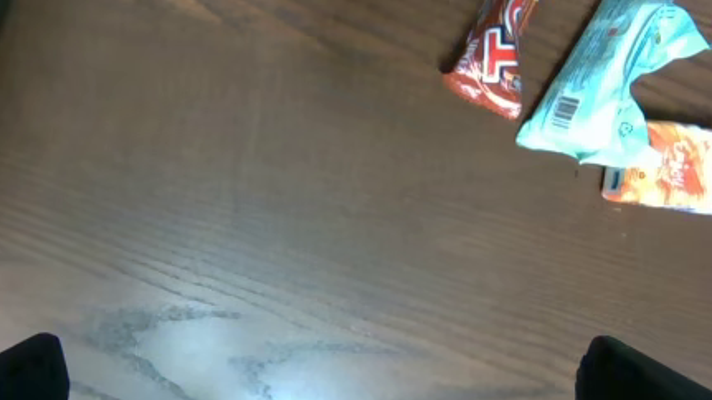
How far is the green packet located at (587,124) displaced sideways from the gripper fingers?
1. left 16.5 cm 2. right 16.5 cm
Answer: 2
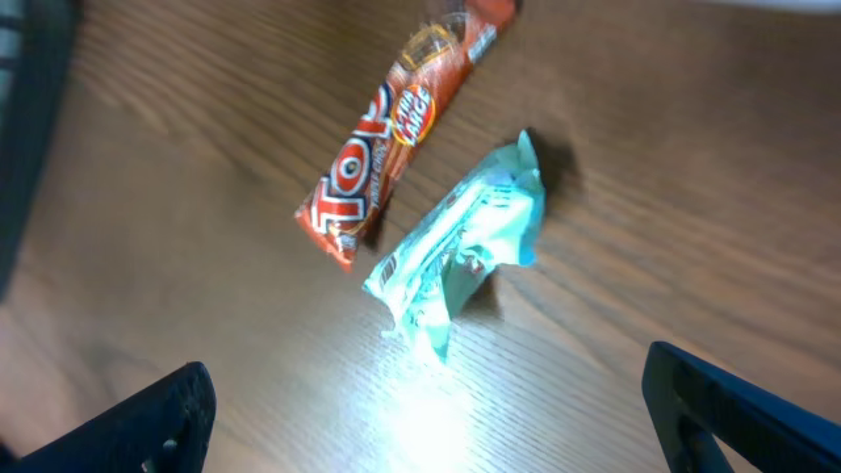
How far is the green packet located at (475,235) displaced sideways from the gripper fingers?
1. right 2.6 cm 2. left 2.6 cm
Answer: 1
